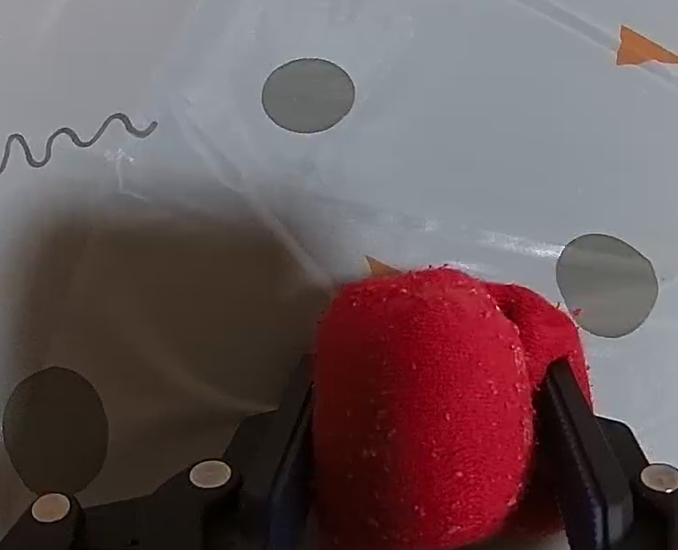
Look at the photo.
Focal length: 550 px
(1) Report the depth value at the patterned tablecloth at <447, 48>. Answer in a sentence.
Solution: It's 16.3 centimeters away.
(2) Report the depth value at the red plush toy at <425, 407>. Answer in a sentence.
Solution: It's 8.8 centimeters away.
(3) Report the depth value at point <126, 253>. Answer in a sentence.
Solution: It's 13.5 centimeters away.
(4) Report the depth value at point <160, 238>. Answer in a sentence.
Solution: It's 13.7 centimeters away.
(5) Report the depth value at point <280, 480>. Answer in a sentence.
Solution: It's 8.3 centimeters away.
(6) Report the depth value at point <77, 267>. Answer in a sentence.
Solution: It's 13.3 centimeters away.
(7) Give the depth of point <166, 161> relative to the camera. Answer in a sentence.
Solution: It's roughly 14.5 centimeters from the lens.
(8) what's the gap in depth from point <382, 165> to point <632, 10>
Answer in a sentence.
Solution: That's about 2.8 centimeters.
